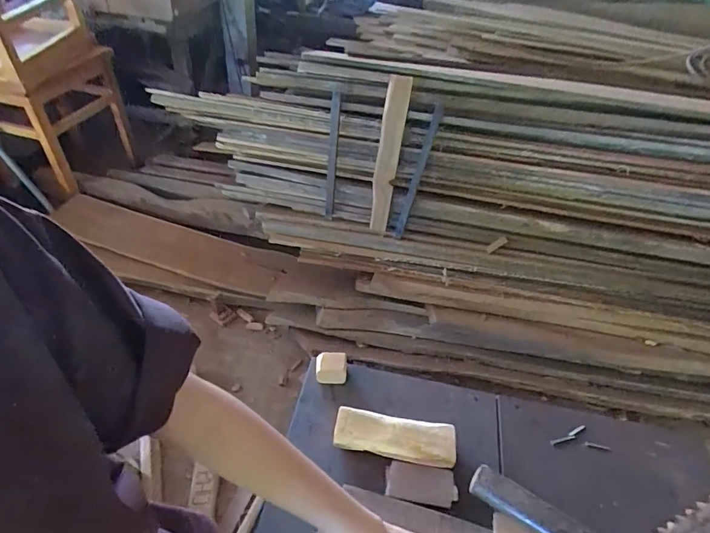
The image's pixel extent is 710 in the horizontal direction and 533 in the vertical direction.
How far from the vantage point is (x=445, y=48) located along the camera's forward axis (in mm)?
2499

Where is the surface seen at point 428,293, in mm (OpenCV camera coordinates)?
(263, 96, 1546)

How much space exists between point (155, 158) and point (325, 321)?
4.567 ft

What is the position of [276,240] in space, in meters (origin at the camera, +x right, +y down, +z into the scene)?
(-0.297, -0.100, 1.639)

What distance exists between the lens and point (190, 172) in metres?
2.142

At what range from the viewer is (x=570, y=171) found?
4.774 ft

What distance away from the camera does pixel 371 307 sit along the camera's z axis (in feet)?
5.279

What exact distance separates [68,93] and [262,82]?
3.921ft

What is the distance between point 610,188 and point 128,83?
7.903 ft

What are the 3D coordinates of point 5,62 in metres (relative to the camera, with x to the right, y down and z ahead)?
(-1.305, -0.762, 1.616)

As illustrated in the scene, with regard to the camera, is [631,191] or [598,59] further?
[598,59]

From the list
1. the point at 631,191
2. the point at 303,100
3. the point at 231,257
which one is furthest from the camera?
the point at 231,257

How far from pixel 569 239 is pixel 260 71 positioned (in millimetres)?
1307

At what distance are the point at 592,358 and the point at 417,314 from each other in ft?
1.983

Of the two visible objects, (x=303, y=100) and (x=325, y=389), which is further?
(x=303, y=100)

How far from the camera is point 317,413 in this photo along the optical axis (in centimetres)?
68.1

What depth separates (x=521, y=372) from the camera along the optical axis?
58.66 inches

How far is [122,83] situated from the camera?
2.404m

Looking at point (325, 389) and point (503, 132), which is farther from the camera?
point (503, 132)

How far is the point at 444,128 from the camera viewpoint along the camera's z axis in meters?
1.519

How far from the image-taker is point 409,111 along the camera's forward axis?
151.7cm

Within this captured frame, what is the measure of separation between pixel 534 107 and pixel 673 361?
952mm

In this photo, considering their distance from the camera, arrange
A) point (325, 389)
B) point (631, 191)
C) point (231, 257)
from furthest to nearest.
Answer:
point (231, 257) > point (631, 191) > point (325, 389)
